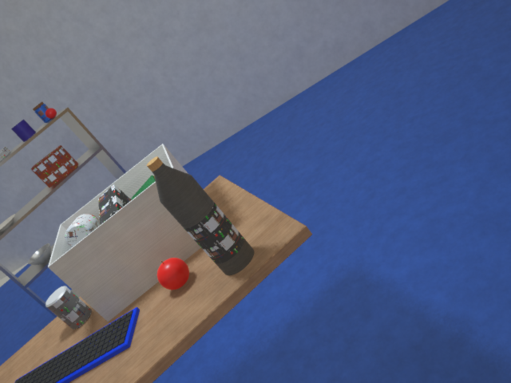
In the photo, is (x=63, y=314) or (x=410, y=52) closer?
(x=63, y=314)

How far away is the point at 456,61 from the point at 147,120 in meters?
2.80

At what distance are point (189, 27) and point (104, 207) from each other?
3.27 meters

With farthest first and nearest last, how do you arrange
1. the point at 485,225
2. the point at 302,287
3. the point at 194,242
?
the point at 302,287
the point at 485,225
the point at 194,242

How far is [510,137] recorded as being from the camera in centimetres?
221.4

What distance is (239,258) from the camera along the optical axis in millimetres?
1108

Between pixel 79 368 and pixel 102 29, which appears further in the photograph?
pixel 102 29

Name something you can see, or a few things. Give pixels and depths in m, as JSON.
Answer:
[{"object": "keyboard", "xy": [86, 353], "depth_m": 1.227}, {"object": "jar", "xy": [81, 228], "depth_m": 1.368}]

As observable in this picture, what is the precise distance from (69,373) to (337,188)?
1.88 meters

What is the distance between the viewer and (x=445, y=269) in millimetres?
1850

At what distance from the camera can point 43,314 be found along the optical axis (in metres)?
4.07

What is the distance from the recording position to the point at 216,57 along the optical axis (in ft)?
14.34

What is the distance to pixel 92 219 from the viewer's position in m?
1.45

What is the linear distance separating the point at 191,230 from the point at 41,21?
3.97 m

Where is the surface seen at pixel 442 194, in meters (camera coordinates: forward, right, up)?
(2.195, 0.828, -0.012)

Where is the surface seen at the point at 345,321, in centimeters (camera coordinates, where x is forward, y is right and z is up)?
(195.7, 35.4, -51.1)

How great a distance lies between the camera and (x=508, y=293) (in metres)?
1.61

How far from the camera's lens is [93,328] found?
1.35 metres
